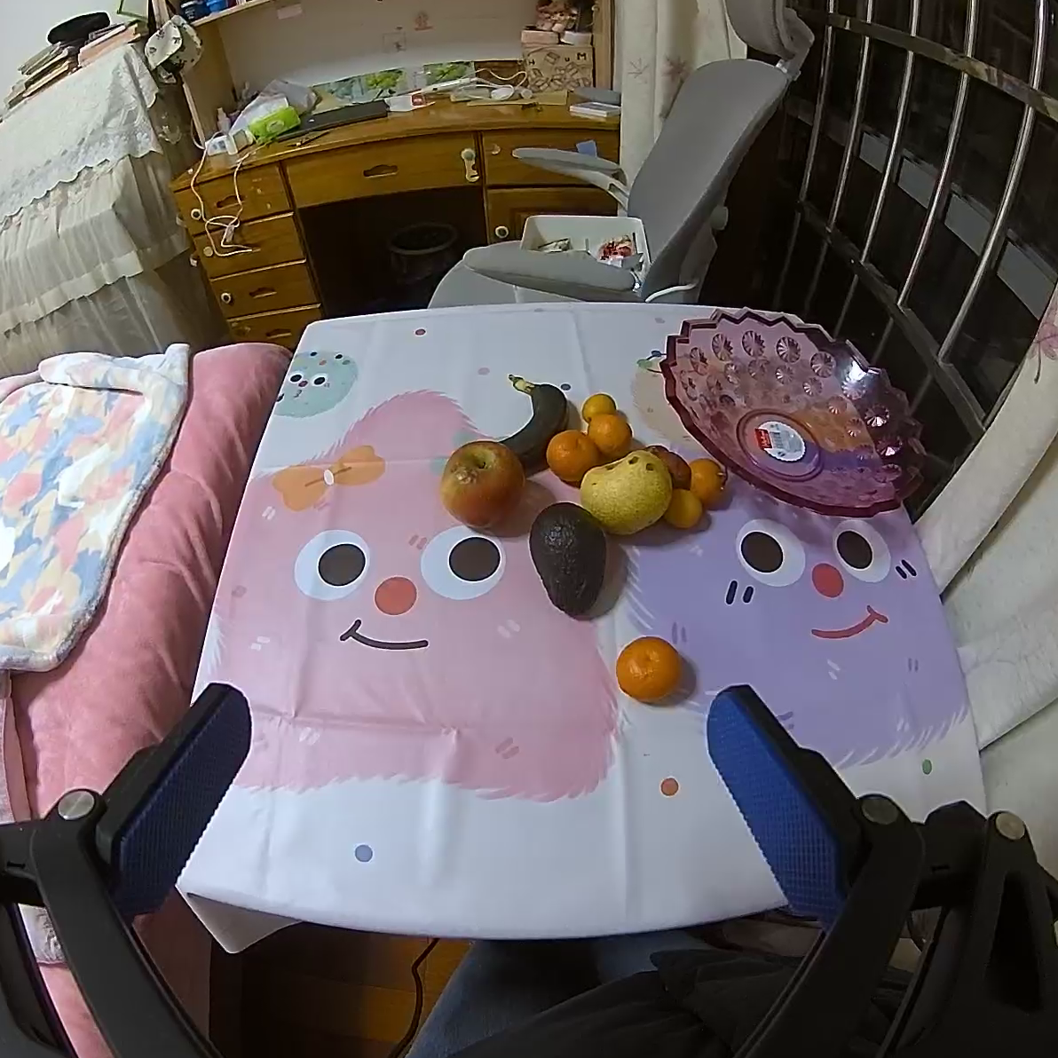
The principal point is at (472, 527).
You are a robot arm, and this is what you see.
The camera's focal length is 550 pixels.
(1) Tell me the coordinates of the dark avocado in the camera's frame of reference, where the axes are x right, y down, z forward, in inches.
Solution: (2.7, 0.7, 15.1)
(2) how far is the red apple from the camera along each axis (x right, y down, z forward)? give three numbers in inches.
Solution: (0.3, -1.5, 16.3)
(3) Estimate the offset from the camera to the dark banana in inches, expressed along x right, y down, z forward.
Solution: (2.4, -3.8, 19.0)
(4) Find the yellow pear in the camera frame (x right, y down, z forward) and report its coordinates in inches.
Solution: (4.5, -1.3, 15.5)
